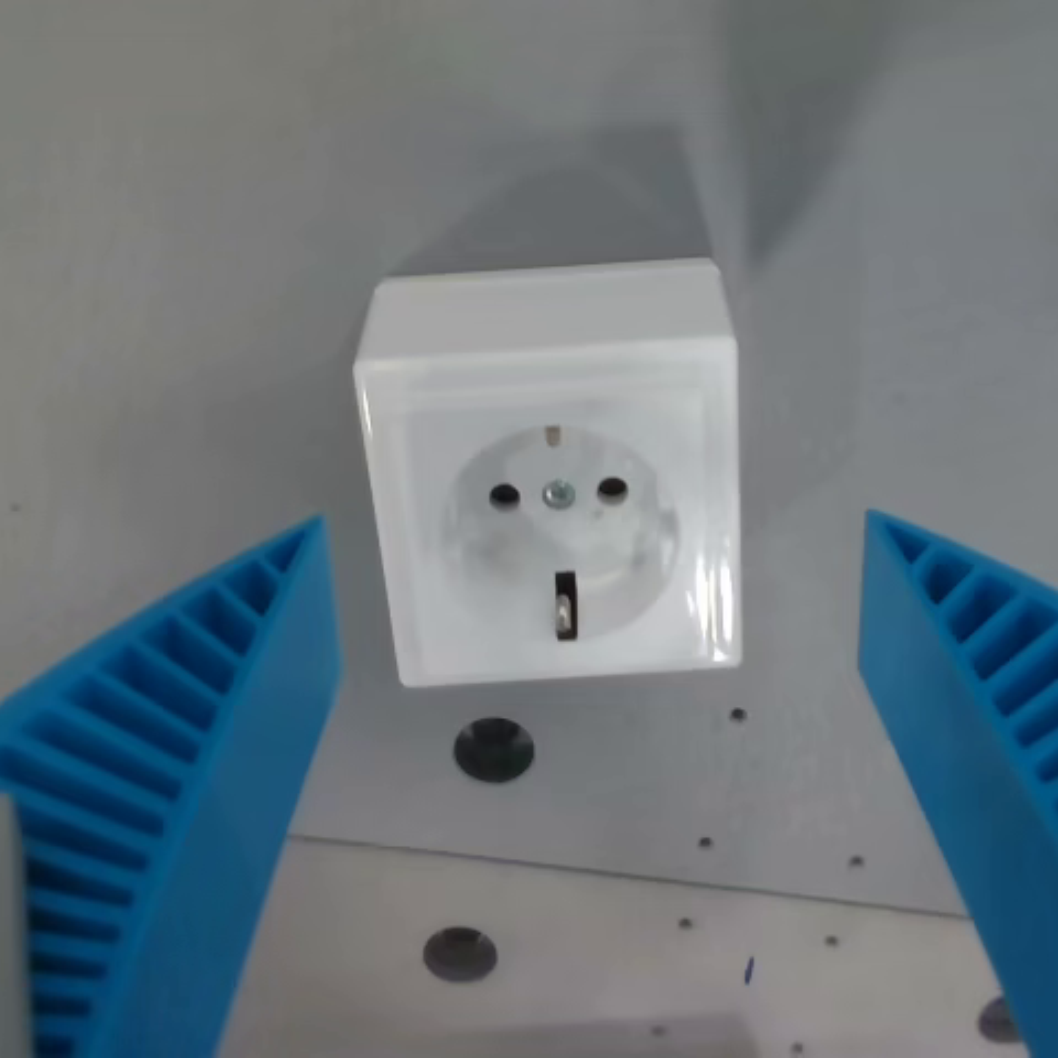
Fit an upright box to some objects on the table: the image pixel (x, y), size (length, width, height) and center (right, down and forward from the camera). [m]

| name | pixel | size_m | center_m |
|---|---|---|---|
| white electrical socket | [552, 455] | [0.060, 0.060, 0.049] | [0.005, -0.013, 0.241] |

